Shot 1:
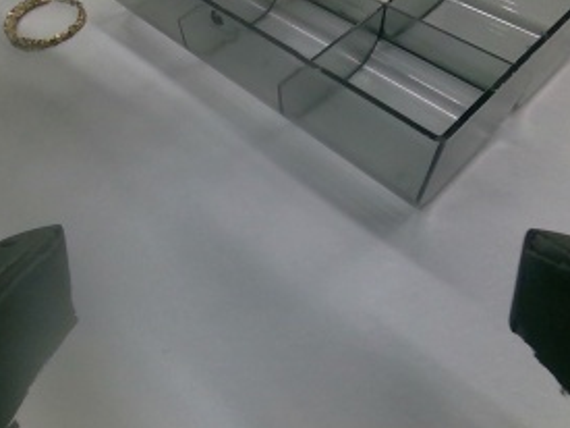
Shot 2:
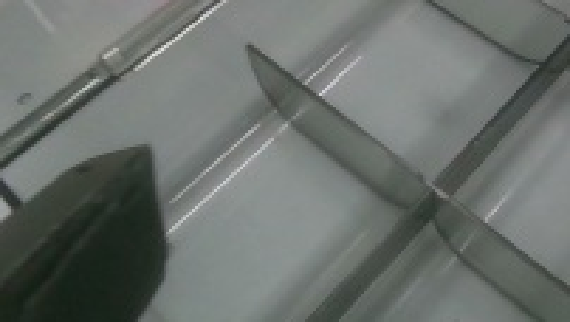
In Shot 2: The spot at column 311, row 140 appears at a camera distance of 0.17 metres.
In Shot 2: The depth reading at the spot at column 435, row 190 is 0.13 metres.
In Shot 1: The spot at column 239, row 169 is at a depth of 0.17 metres.
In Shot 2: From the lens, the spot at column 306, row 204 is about 0.16 metres away.
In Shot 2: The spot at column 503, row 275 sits 0.13 metres from the camera.
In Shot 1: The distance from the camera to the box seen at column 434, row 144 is 0.12 metres.
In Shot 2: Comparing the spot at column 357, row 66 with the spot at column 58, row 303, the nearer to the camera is the spot at column 58, row 303.
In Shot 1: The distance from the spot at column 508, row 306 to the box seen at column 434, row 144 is 0.06 metres.
